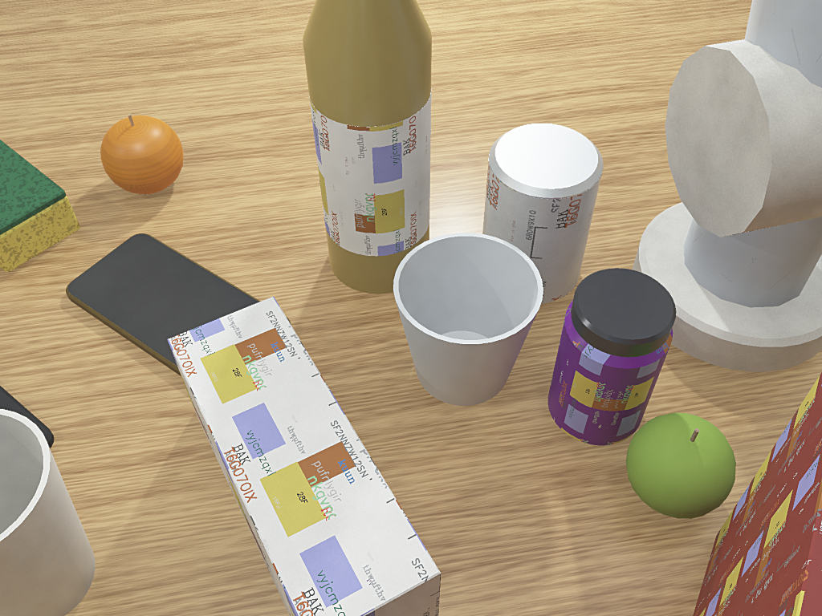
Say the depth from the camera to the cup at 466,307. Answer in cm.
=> 55 cm
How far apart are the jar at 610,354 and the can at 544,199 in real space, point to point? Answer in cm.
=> 11 cm
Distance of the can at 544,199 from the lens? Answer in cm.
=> 51 cm
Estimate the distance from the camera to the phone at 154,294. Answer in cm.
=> 59 cm
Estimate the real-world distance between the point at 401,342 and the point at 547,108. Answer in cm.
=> 30 cm
